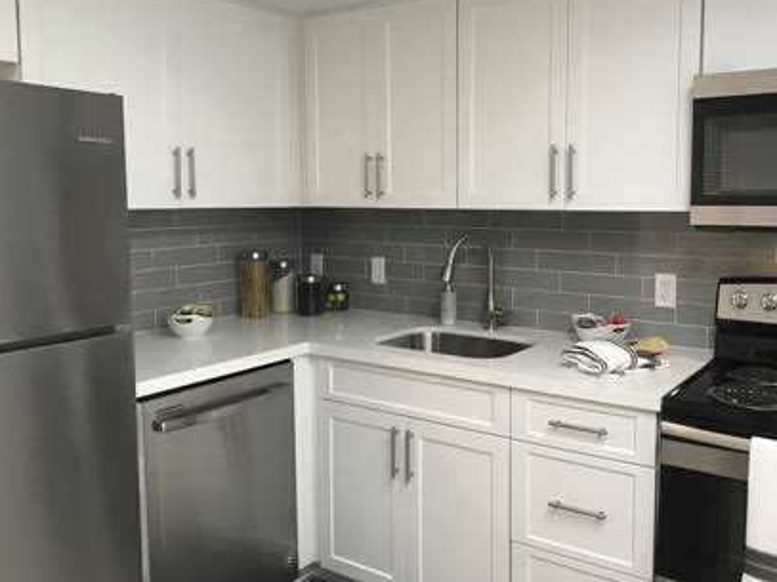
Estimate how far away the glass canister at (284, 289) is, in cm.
320.3
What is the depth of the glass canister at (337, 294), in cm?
320.9
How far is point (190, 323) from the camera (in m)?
2.615
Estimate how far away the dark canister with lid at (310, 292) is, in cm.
310.2
